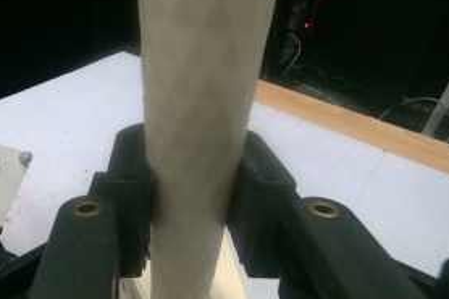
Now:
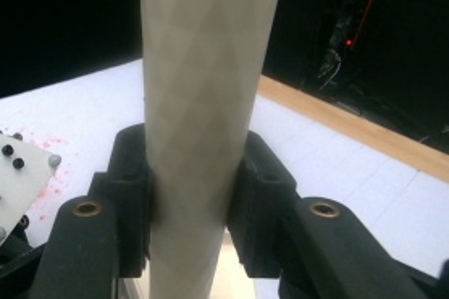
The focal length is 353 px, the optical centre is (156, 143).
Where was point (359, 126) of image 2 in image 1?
[323, 111]
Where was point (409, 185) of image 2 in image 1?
[378, 167]
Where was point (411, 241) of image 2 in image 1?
[386, 228]
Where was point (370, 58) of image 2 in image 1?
[328, 39]
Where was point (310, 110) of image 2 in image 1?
[274, 99]
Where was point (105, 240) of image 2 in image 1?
on the gripper
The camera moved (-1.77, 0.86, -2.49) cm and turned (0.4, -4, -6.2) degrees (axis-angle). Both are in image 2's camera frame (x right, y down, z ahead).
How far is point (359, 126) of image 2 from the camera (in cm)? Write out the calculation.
Match in image 1: (323, 111)
Lens distortion: small
Without the rotation = (323, 111) rotated by (-0.4, 4, 6.2) degrees = (357, 133)
Disparity in y = 133 - 126 = 7 px, too small to triangulate
Estimated depth ~ 46.9 cm
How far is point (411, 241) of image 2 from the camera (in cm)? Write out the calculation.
Match in image 1: (386, 228)
Lens distortion: small
Without the rotation = (386, 228) rotated by (-0.4, 4, 6.2) degrees = (412, 262)
Disparity in y = 262 - 241 = 21 px
Pixels from centre = 262 - 143 = 119 px
Depth = (focal length * move down - pixels from centre * move ahead) / disparity = (353 * 0.86 - 119 * (-2.49)) / 21 = (303.58 - (-296.31)) / 21 = 599.89 / 21 = 28.6 cm
